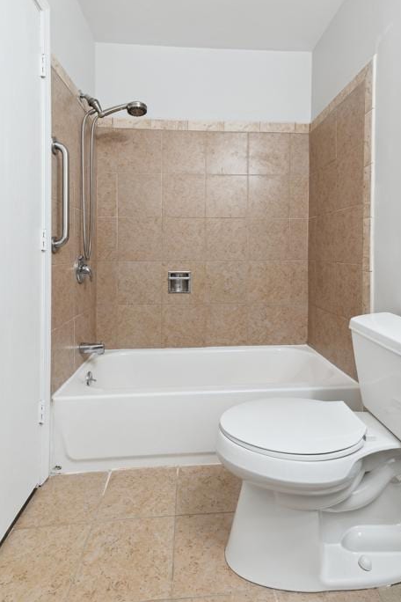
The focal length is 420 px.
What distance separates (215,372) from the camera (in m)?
2.70

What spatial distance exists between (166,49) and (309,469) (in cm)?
256

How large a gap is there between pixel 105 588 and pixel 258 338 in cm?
177

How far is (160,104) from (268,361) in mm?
1798

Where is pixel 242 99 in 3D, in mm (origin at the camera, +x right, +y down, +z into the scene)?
(273, -1317, 2651)

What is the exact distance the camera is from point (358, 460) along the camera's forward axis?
1224mm

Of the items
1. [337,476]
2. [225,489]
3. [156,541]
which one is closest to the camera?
[337,476]

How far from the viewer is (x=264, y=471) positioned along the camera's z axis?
3.86 feet

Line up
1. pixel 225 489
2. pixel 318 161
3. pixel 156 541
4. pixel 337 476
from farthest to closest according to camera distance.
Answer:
pixel 318 161 → pixel 225 489 → pixel 156 541 → pixel 337 476

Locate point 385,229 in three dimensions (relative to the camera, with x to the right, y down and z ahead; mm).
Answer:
(785, -305, 1742)

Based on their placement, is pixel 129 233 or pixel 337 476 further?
pixel 129 233

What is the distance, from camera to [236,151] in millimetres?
2670

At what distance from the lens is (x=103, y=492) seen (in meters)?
1.78

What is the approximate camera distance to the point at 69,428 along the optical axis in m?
1.89

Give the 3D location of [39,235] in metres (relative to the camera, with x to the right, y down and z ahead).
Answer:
(-0.65, -0.27, 1.68)

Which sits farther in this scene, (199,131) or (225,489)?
(199,131)

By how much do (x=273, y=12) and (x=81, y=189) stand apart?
1440 mm

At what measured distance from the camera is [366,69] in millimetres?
1832

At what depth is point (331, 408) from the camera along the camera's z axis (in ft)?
4.71

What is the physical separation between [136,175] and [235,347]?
1289 millimetres

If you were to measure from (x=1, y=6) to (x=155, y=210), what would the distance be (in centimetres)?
148

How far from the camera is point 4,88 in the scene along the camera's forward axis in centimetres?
133

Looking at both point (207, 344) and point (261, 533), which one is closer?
point (261, 533)
